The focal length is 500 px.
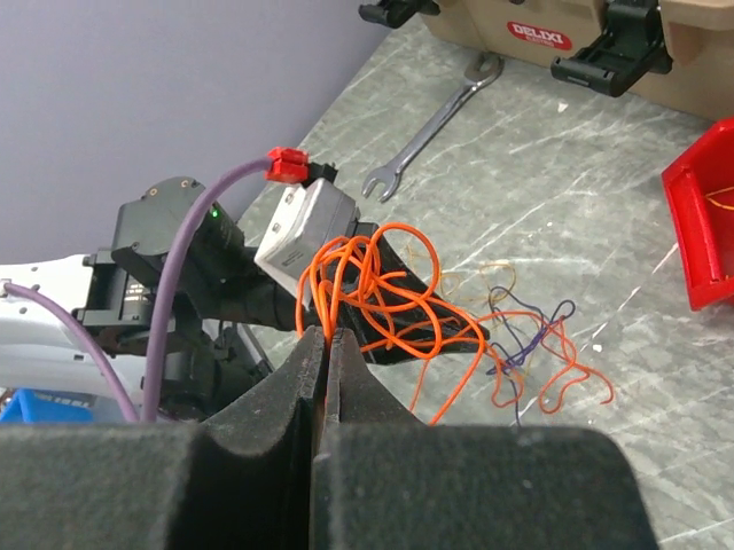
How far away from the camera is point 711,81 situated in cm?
37.9

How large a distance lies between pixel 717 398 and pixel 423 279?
273 mm

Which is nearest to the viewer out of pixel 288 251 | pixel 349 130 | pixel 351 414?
pixel 351 414

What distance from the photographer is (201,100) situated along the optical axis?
0.679 meters

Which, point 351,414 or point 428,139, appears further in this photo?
point 428,139

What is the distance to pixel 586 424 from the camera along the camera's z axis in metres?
0.402

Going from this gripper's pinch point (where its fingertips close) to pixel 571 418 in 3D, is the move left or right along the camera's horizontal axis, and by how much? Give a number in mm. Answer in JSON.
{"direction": "right", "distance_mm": 177}

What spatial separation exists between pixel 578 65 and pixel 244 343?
0.484 m

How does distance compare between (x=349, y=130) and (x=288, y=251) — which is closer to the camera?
(x=288, y=251)

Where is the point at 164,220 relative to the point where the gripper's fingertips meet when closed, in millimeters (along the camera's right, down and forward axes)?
(-107, -50, 137)

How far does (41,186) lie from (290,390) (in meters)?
0.685

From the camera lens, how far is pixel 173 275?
268 mm

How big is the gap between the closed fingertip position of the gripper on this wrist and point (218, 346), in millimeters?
540

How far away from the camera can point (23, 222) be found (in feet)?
2.081

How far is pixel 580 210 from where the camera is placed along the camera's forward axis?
0.472 meters

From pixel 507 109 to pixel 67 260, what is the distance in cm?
46.6

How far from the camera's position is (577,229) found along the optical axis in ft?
1.531

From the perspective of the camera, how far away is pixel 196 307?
1.086 ft

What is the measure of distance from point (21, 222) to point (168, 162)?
8.06 inches

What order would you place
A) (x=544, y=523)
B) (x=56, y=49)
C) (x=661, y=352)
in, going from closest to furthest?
1. (x=544, y=523)
2. (x=661, y=352)
3. (x=56, y=49)

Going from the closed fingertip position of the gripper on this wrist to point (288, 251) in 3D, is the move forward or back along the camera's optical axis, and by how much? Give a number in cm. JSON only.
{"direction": "forward", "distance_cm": 10.0}

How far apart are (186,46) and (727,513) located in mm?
721

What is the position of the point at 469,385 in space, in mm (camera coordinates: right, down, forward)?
(95, 103, 467)

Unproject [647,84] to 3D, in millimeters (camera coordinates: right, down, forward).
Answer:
(247, -168, 443)

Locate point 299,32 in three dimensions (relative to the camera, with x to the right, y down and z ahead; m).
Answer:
(-0.096, -0.346, 0.703)

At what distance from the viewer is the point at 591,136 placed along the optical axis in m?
0.494

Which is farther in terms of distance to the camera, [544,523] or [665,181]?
[665,181]
